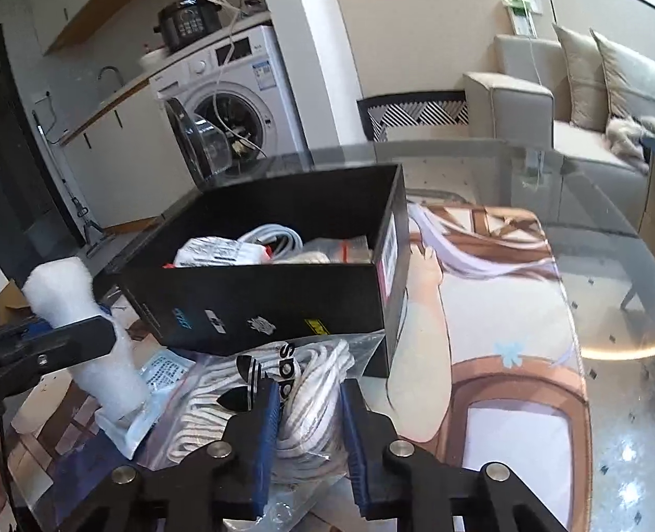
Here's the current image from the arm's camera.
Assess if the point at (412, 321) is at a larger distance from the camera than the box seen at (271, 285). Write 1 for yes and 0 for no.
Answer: 1
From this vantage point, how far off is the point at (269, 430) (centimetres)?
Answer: about 8.2 cm
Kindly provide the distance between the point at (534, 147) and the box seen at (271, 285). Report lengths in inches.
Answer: about 21.2 in
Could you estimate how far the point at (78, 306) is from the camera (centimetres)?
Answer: about 12.0 cm
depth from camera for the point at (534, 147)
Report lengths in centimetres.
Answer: about 44.2 cm
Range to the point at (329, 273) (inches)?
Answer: about 4.9 in
